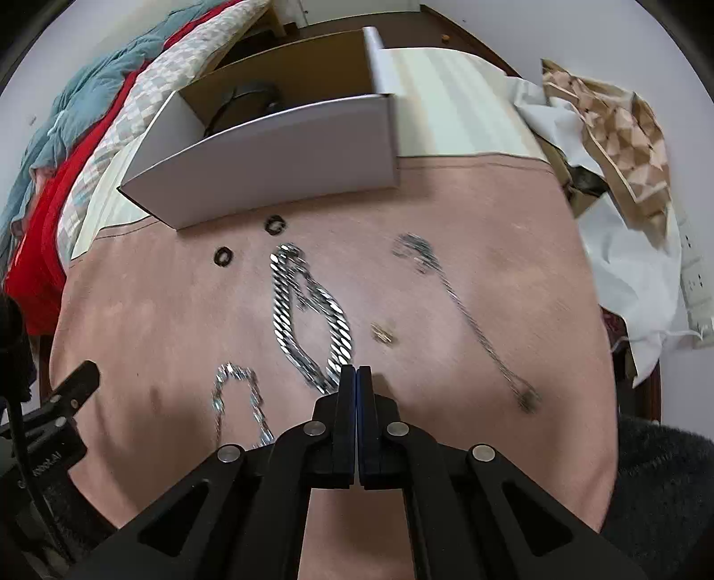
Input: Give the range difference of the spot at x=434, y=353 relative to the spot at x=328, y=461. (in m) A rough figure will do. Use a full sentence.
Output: The spot at x=434, y=353 is more remote from the camera than the spot at x=328, y=461 by 0.06m.
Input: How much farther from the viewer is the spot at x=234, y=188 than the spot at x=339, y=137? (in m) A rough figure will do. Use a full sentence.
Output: The spot at x=234, y=188 sits deeper in the scene than the spot at x=339, y=137, by 0.03m.
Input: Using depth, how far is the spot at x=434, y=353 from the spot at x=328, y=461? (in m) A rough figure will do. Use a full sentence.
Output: As the crow flies, the spot at x=434, y=353 to the spot at x=328, y=461 is 0.08m.
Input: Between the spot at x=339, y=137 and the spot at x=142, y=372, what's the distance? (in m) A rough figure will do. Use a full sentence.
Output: A straight line from the spot at x=339, y=137 to the spot at x=142, y=372 would be 0.21m long.
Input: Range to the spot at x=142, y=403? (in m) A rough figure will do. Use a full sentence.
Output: The distance between the lens and the spot at x=142, y=403 is 0.15m.
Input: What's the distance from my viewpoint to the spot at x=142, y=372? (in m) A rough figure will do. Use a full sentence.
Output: The picture puts the spot at x=142, y=372 at a depth of 0.16m.
